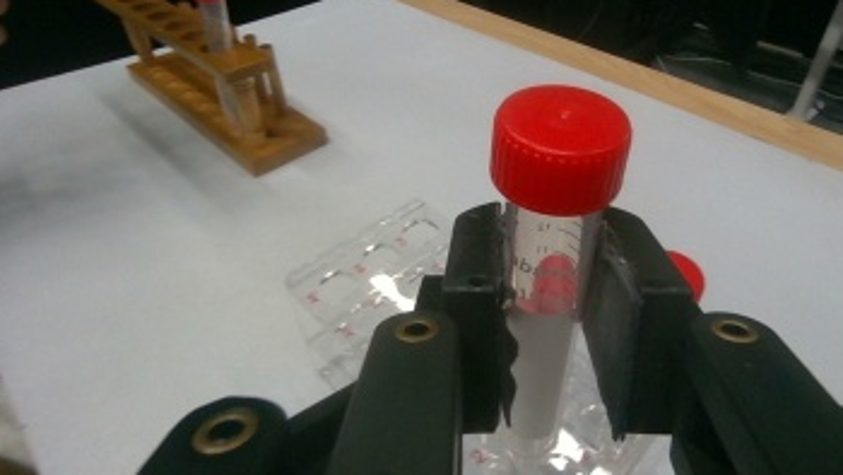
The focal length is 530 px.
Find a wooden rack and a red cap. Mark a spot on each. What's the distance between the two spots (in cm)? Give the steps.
Wooden rack: at (292, 133), depth ≈ 41.8 cm
Red cap: at (562, 131), depth ≈ 7.0 cm
Gap across the image ≈ 17.9 cm
Depth gap = 41.8 − 7.0 = 34.8 cm
Total distance = √(gap across the image² + depth gap²) = √(17.9² + 34.8²) = 39.1 cm
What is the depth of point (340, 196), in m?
0.38
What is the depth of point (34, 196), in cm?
37.6
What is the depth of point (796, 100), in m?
1.76
